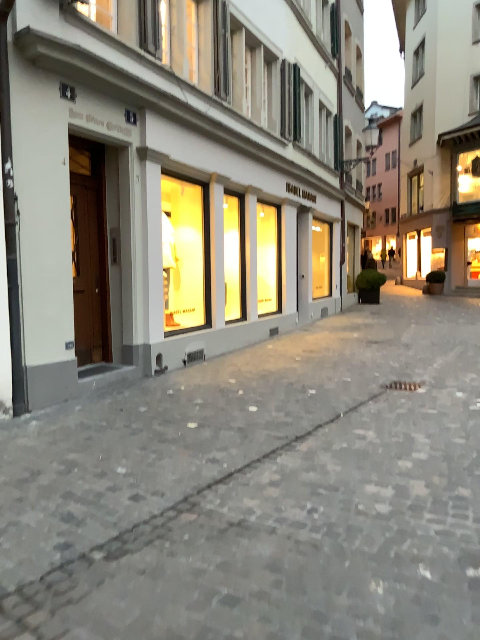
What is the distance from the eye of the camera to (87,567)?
239 centimetres

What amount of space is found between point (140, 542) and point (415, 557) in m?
1.30

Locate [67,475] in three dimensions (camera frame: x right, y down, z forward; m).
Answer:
(-1.12, 1.05, 3.43)

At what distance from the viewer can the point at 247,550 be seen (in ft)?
8.16

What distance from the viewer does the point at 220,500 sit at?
3057mm

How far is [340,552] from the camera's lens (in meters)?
2.43

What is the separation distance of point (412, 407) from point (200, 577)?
316 cm

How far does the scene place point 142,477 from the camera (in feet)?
11.1

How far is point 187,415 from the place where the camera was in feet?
15.7

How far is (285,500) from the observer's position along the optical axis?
9.91ft

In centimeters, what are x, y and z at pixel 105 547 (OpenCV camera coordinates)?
(-65, 114, 256)

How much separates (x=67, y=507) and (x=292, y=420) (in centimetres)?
221

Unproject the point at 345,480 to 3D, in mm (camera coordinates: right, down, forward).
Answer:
(658, 1037, 3277)

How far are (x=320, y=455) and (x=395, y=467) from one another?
533mm

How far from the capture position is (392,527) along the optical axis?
2.65 metres

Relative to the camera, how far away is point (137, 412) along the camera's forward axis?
483 centimetres
